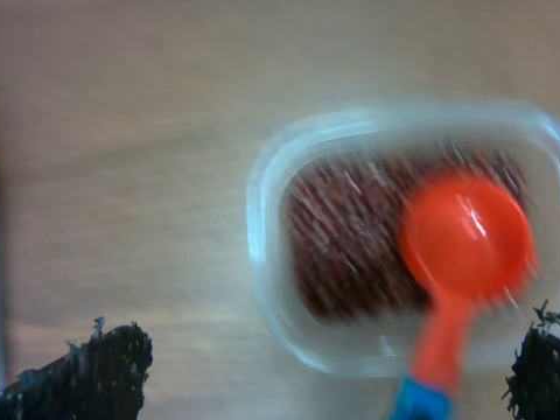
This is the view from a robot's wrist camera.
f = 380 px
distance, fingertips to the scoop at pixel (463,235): 11 cm
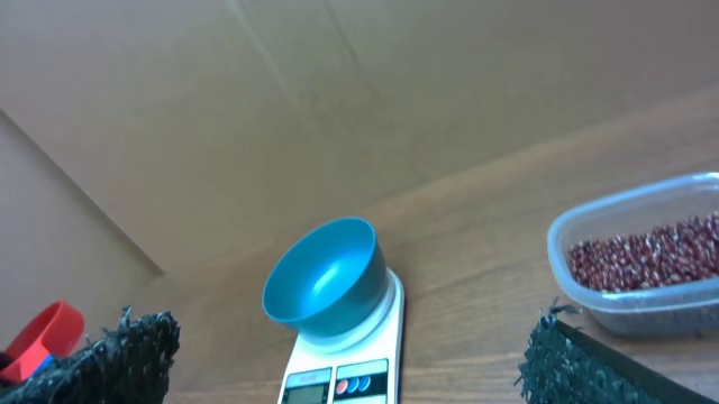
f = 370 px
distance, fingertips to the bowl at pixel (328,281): 44 cm
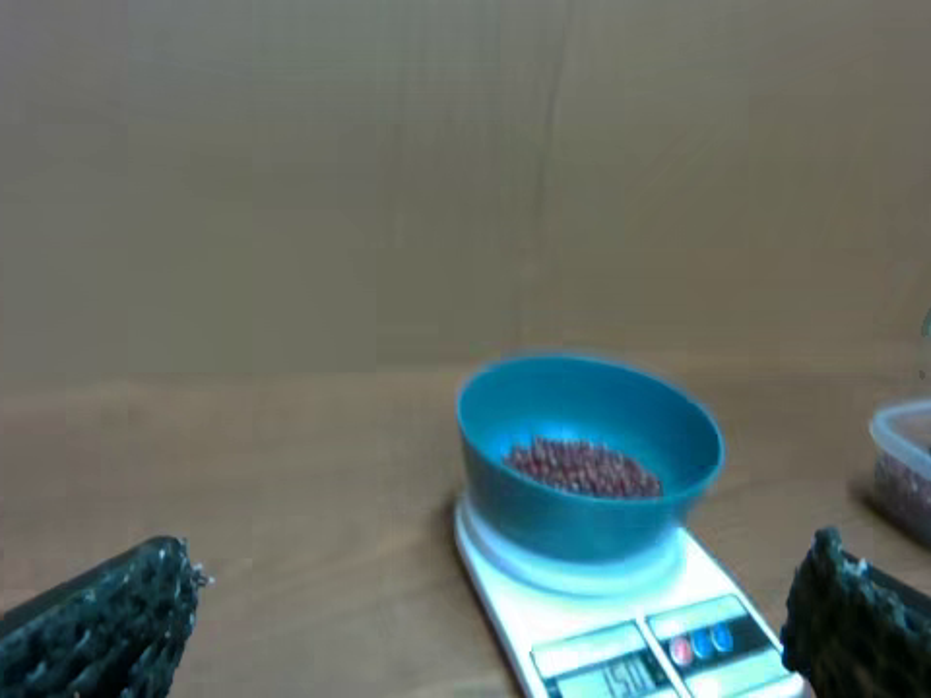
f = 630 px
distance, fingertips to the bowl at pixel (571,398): 39 cm
